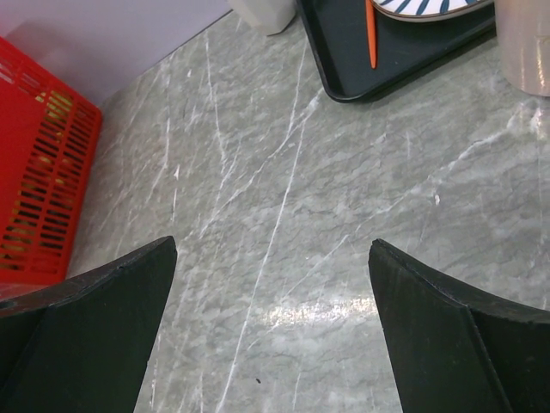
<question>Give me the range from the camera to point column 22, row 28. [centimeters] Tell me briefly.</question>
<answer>From the viewpoint of this photo, point column 22, row 28 is 61.3 centimeters away.</answer>
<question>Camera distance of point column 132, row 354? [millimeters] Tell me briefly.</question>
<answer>The range from the camera to point column 132, row 354 is 110 millimeters.</answer>
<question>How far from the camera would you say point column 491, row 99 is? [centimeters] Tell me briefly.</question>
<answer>The camera sees point column 491, row 99 at a depth of 28.3 centimeters.</answer>
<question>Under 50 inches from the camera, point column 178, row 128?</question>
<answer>Yep</answer>
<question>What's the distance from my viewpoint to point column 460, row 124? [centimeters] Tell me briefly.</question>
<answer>The camera sees point column 460, row 124 at a depth of 29.2 centimeters.</answer>
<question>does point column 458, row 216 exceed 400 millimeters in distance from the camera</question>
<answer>Nope</answer>
